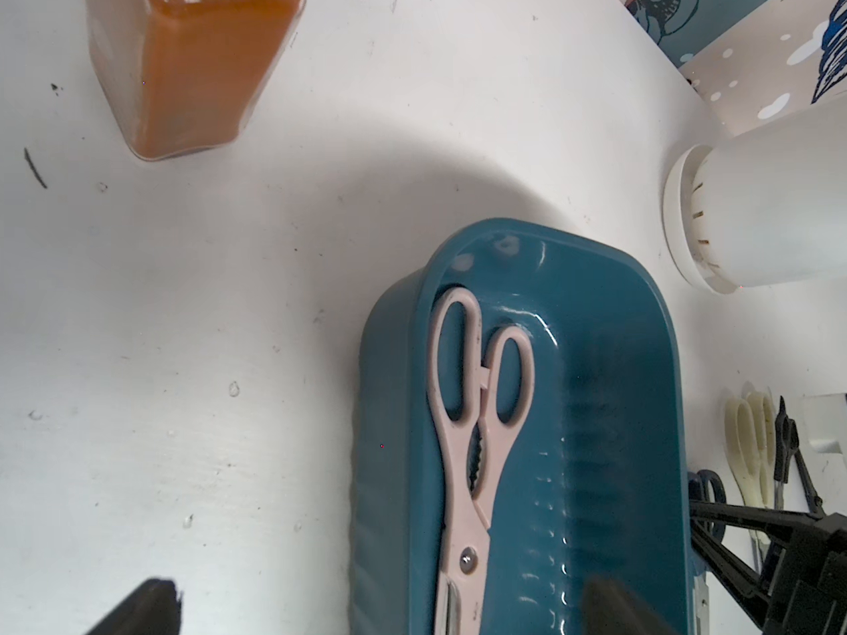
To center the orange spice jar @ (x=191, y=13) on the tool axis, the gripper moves 4.4 cm left and 10.4 cm up.
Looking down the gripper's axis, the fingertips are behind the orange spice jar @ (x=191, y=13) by 6.2 cm.
